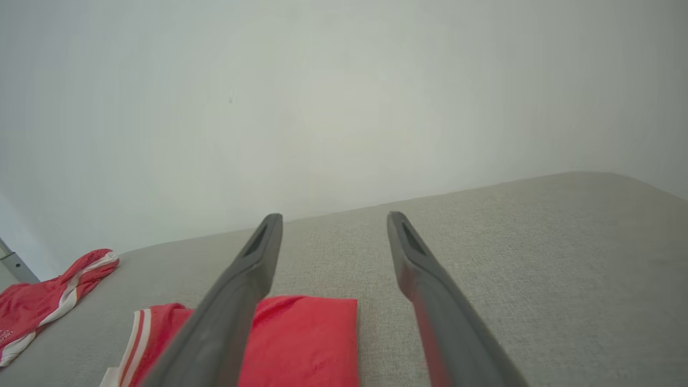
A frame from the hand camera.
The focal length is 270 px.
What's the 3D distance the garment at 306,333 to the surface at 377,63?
50.4 centimetres
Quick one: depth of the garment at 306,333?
21.4 centimetres
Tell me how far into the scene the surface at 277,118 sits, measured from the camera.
58.4 centimetres
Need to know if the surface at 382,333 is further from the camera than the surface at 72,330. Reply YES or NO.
NO
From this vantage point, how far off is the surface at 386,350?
21.4 centimetres
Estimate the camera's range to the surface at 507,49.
47.5 centimetres
